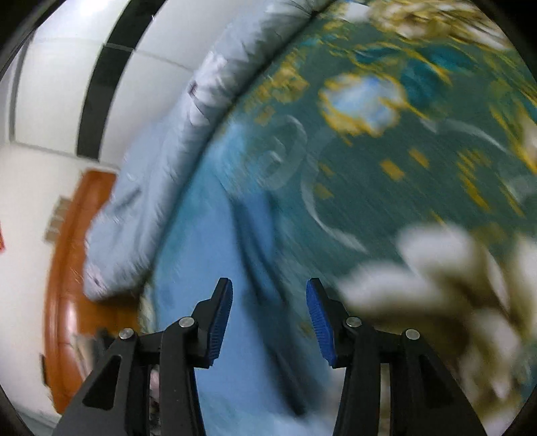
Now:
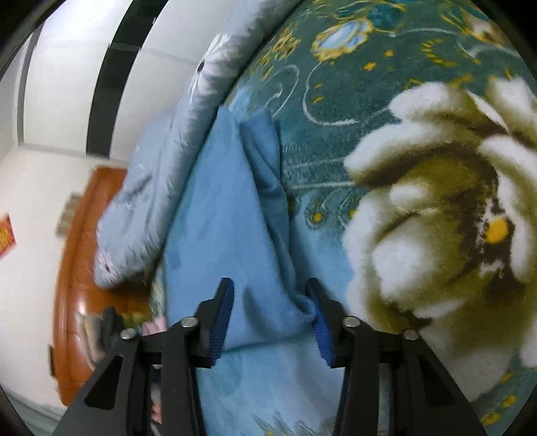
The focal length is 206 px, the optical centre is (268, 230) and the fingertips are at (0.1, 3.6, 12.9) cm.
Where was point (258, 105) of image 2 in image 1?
[254, 161]
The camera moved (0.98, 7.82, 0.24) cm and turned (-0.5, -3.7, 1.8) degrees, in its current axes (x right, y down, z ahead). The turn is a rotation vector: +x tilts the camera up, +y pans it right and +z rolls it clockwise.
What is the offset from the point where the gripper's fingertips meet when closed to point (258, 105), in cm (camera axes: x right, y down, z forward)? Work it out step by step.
Same point in image 1: (254, 161)
Lens distortion: too large to triangulate
Depth by eye: about 23.4 cm
Right of the camera: about -1.3 cm
Down from the camera: about -16.3 cm
Offset = (right, down, depth) - fingertips = (-1.3, -16.3, 23.4) - (0.1, 3.6, 12.9) = (-1.4, -19.9, 10.5) cm
Between the fingers? no
